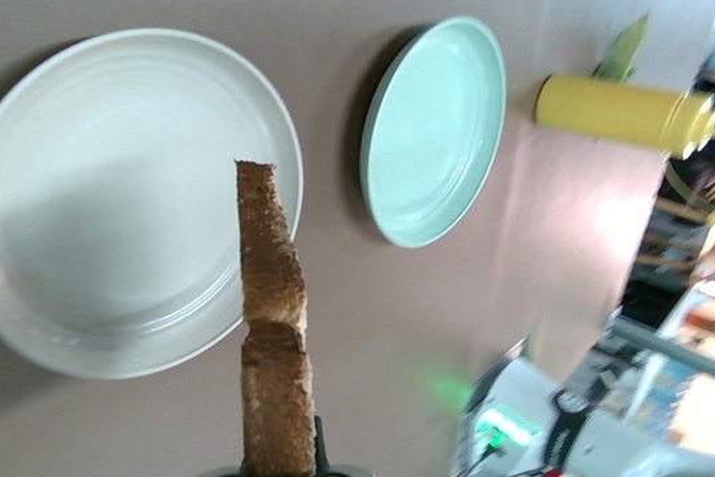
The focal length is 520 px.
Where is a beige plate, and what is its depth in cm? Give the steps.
Pixel: (54, 325)
Edges: (24, 356), (226, 48)
Size in the image = sqrt((226 - 24)^2 + (356 - 48)^2) = 368 px
Real size ≈ 19.0 cm
Distance from the camera = focal length * real size / size in the image = 520 * 19.0 / 368 = 26.8 cm
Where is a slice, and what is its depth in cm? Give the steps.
Pixel: (272, 353)
Edges: (241, 363), (309, 360)
Size in the image = sqrt((309 - 241)^2 + (363 - 360)^2) = 68 px
Real size ≈ 1.7 cm
Distance from the camera = focal length * real size / size in the image = 520 * 1.7 / 68 = 13.0 cm
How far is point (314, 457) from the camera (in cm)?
12.9
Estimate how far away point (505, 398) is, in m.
0.799
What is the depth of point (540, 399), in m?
0.779
